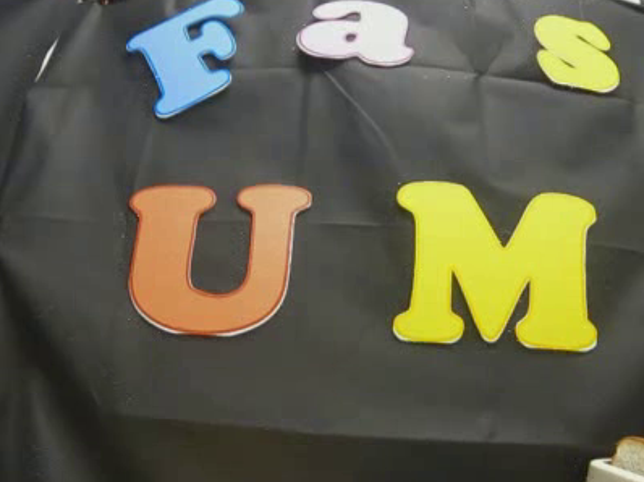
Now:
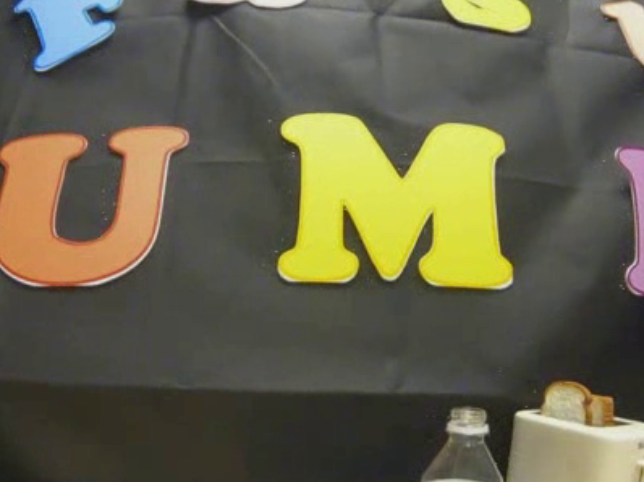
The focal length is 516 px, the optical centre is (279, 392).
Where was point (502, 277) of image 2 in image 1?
[587, 340]
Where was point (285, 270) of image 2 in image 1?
[399, 330]
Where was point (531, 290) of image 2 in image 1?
[612, 352]
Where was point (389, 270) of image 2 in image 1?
[490, 333]
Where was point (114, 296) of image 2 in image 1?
[246, 346]
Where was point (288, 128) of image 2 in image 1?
[403, 195]
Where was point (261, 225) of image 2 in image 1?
[378, 287]
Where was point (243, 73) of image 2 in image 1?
[358, 134]
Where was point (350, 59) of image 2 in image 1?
[455, 122]
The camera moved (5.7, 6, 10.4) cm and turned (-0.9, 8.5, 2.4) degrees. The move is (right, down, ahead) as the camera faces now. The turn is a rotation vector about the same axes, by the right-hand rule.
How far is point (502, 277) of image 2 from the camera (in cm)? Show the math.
In image 1: (587, 340)
Lens distortion: too large to triangulate
Depth by eye ~ 66.1 cm
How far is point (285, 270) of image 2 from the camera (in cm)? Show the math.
In image 1: (399, 330)
Lens distortion: too large to triangulate
Depth by eye ~ 66.5 cm
